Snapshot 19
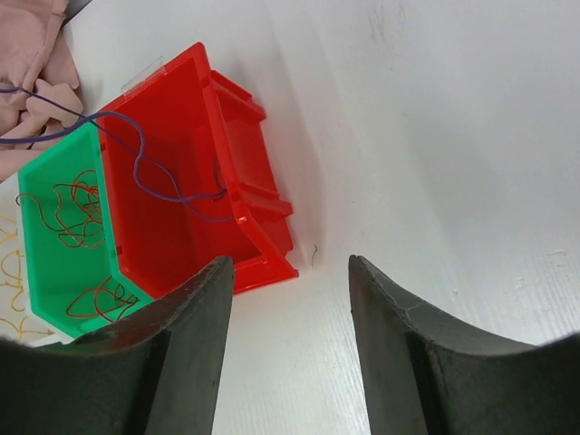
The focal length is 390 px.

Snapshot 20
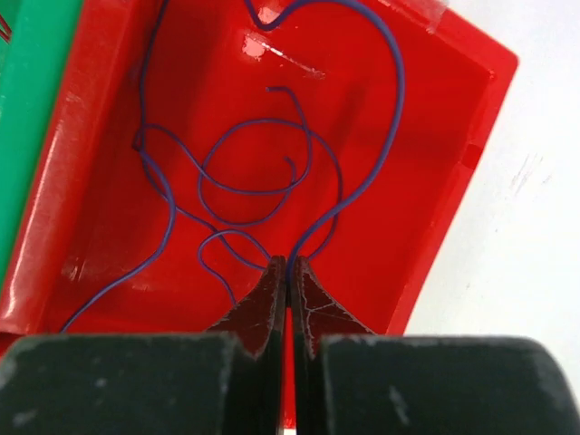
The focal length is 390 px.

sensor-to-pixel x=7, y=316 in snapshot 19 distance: 41.8 cm
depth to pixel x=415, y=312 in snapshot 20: 23.9 cm
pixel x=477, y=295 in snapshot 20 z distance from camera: 25.2 cm
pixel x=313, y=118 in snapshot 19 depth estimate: 32.1 cm
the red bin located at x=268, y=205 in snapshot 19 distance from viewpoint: 27.5 cm
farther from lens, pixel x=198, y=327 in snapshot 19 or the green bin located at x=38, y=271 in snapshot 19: The green bin located at x=38, y=271 in snapshot 19
